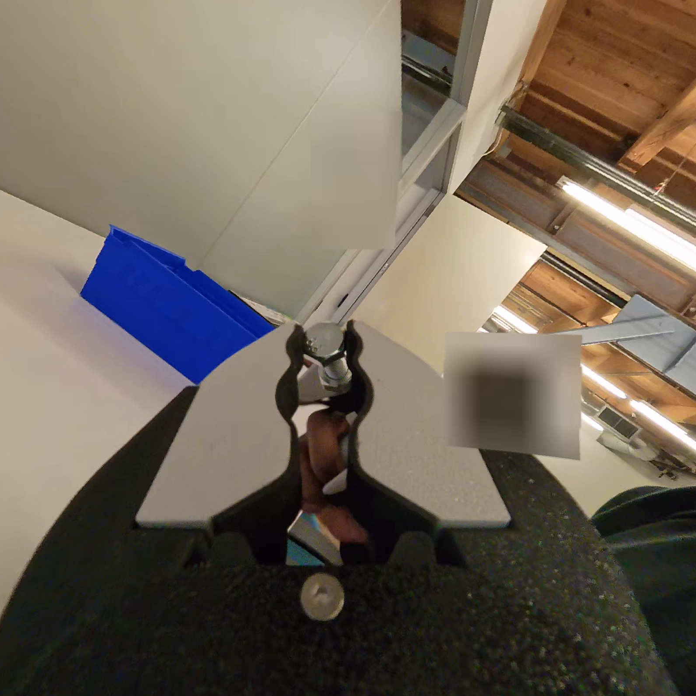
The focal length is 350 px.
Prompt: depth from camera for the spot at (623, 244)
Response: roughly 328.4 centimeters

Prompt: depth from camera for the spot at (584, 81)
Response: roughly 284.2 centimeters

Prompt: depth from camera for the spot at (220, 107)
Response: roughly 87.5 centimeters

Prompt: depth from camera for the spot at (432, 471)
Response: roughly 7.4 centimeters

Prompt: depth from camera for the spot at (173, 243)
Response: roughly 101.0 centimeters

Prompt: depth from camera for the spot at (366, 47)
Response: roughly 119.6 centimeters

